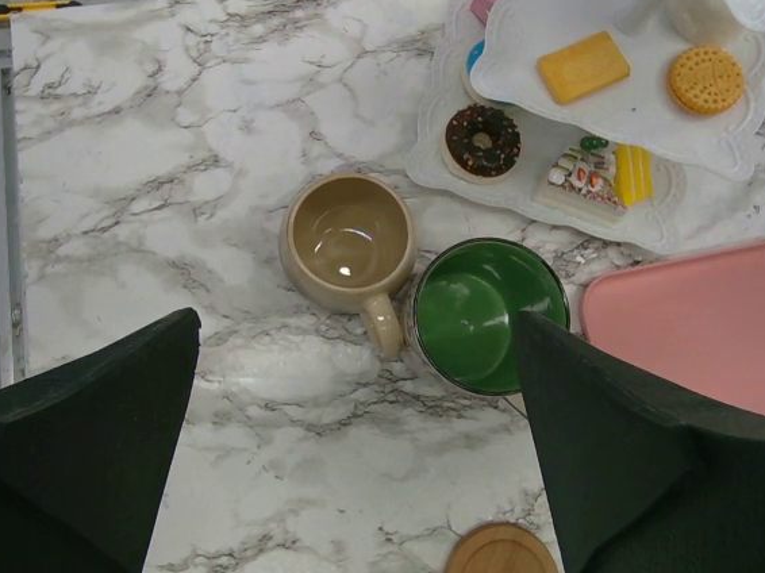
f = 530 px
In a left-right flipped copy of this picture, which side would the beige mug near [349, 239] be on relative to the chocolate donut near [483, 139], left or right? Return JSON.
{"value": "right"}
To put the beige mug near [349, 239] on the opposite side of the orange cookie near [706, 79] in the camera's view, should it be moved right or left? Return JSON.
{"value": "right"}
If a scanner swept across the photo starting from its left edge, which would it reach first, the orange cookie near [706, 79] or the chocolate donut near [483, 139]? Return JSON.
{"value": "the chocolate donut"}
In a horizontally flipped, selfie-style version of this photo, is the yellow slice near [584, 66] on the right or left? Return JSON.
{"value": "left"}
